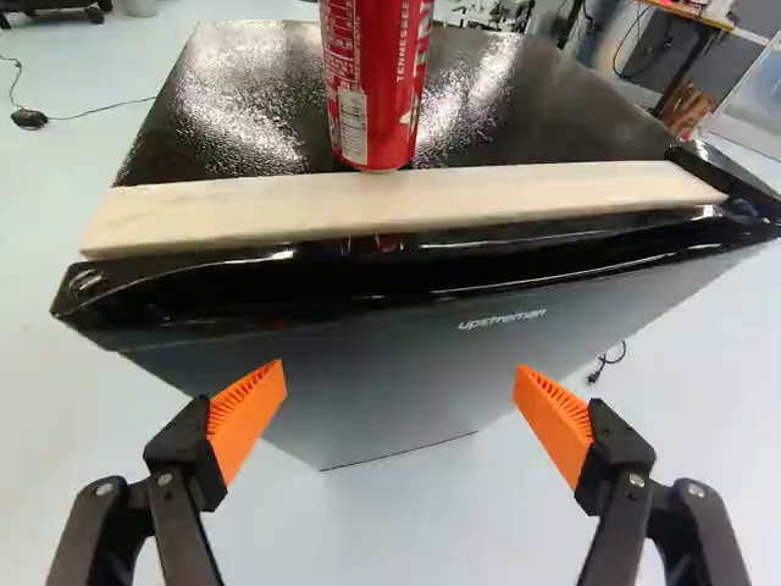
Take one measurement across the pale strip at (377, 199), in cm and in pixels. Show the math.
Real span ≈ 42.9 cm
Edges: (90, 224), (687, 173)
Span in pixels = √((687 - 90)² + (224 - 173)²) = 599 px
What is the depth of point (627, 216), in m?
0.209
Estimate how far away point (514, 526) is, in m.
0.753
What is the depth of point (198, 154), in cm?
20.6
